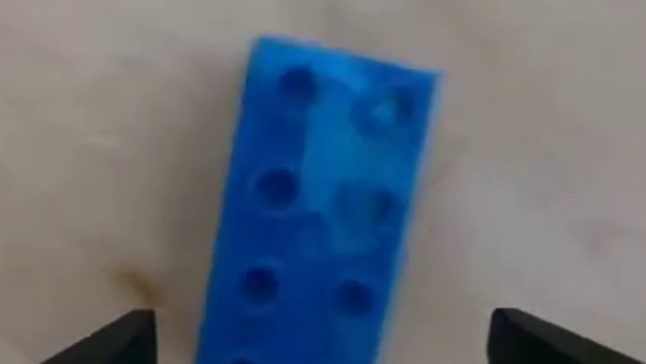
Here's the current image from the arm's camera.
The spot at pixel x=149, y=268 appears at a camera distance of 12 cm.
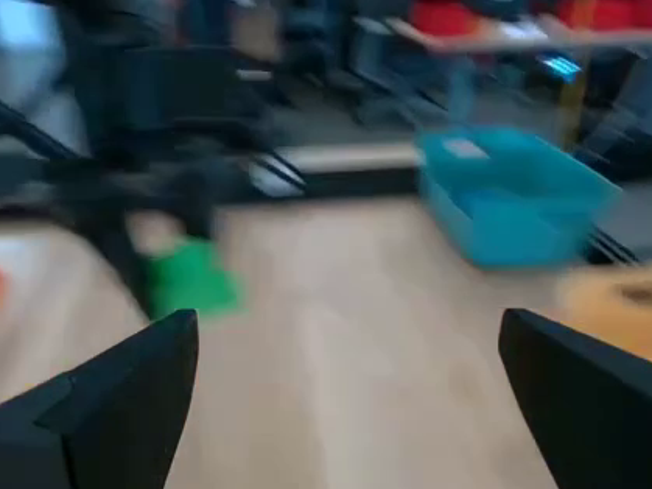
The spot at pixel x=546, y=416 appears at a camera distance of 9 cm.
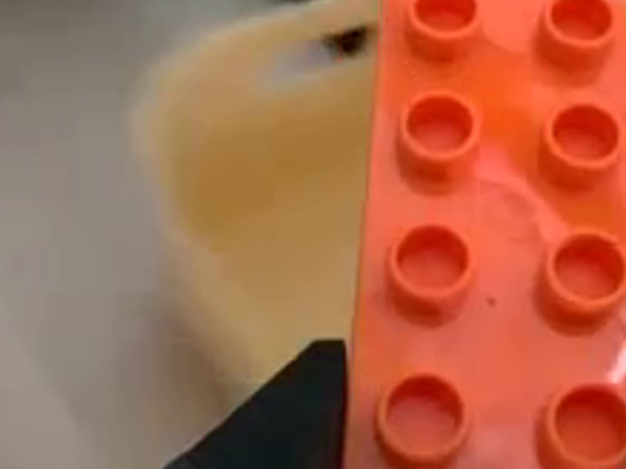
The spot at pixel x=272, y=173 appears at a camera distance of 28 cm.
